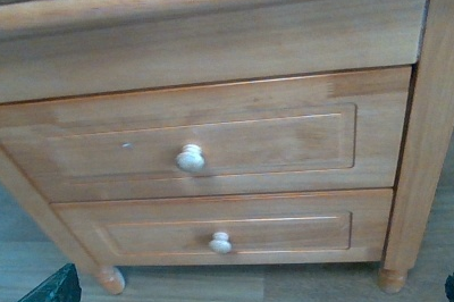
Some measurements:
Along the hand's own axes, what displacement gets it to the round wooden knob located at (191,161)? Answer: left by 3.4 centimetres; down by 12.3 centimetres; forward by 27.7 centimetres
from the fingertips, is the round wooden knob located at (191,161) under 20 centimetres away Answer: no
